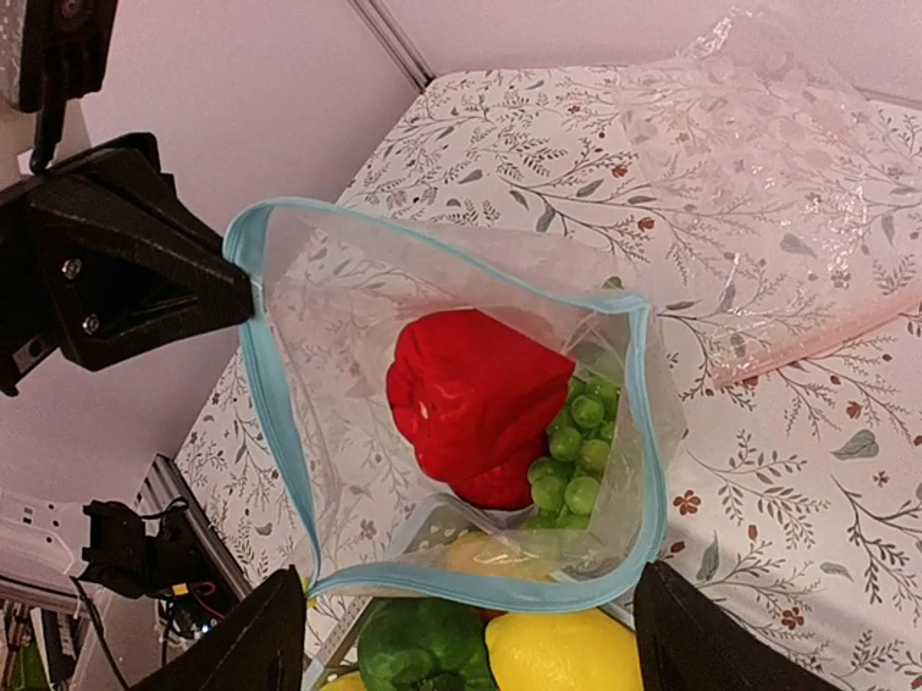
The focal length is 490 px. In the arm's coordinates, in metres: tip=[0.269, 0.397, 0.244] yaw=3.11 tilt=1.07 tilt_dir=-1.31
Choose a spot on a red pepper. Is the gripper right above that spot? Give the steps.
Red pepper: pixel (476, 389)
Spot straight below the gripper: (590, 596)
Gap right in the image ≈ -0.032 m
Gap up in the image ≈ 0.087 m
Image right, in the arm's axes = (cos(yaw), sin(yaw)) = (cos(3.11), sin(3.11)) = (-1.000, 0.032)
Image up, in the arm's axes = (-sin(yaw), cos(yaw)) = (-0.032, -1.000)
Move = gap right × image right + gap up × image up = -0.032 × (-1.000, 0.032) + 0.087 × (-0.032, -1.000) = (0.029, -0.088) m
Target = tip + move = (0.269, 0.397) + (0.029, -0.088) = (0.298, 0.309) m
Length of the move = √(0.029² + (-0.088)²) = 0.093 m
Lined up (within 0.02 m)? 0.093 ≥ 0.02, so no
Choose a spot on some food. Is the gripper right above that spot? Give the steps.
Food: pixel (421, 644)
Spot straight below the gripper: (590, 596)
Gap right in the image ≈ -0.089 m
Gap up in the image ≈ -0.019 m
Image right, in the arm's axes = (cos(yaw), sin(yaw)) = (cos(3.11), sin(3.11)) = (-1.000, 0.032)
Image up, in the arm's axes = (-sin(yaw), cos(yaw)) = (-0.032, -1.000)
Move = gap right × image right + gap up × image up = -0.089 × (-1.000, 0.032) + (-0.019) × (-0.032, -1.000) = (0.090, 0.016) m
Target = tip + move = (0.269, 0.397) + (0.090, 0.016) = (0.359, 0.413) m
Length of the move = √(0.090² + 0.016²) = 0.091 m
Lined up (within 0.02 m)? 0.091 ≥ 0.02, so no
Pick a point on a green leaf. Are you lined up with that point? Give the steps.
Green leaf: pixel (862, 445)
Spot straight below the gripper: (590, 596)
Gap right in the image ≈ 0.159 m
Gap up in the image ≈ 0.060 m
Image right, in the arm's axes = (cos(yaw), sin(yaw)) = (cos(3.11), sin(3.11)) = (-1.000, 0.032)
Image up, in the arm's axes = (-sin(yaw), cos(yaw)) = (-0.032, -1.000)
Move = gap right × image right + gap up × image up = 0.159 × (-1.000, 0.032) + 0.060 × (-0.032, -1.000) = (-0.161, -0.055) m
Target = tip + move = (0.269, 0.397) + (-0.161, -0.055) = (0.108, 0.342) m
Length of the move = √((-0.161)² + (-0.055)²) = 0.170 m
Lined up (within 0.02 m)? 0.170 ≥ 0.02, so no
